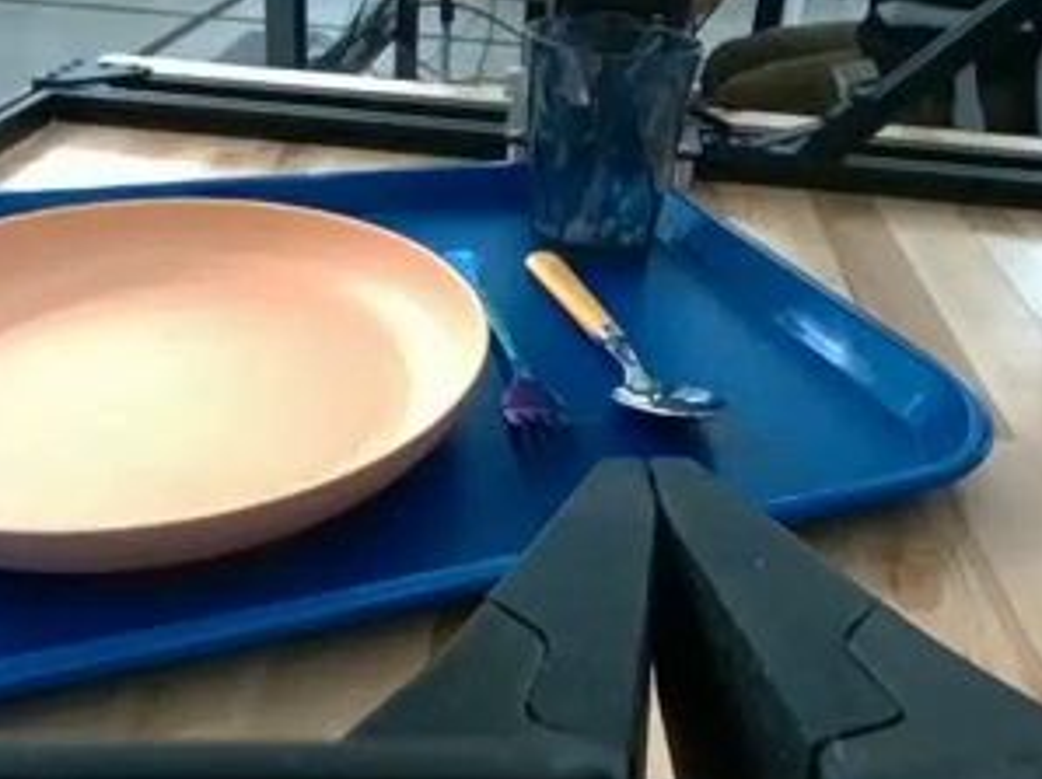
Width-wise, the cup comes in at 3 inches.
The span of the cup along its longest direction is 5 inches.
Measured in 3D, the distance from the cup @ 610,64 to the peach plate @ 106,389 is 11 inches.
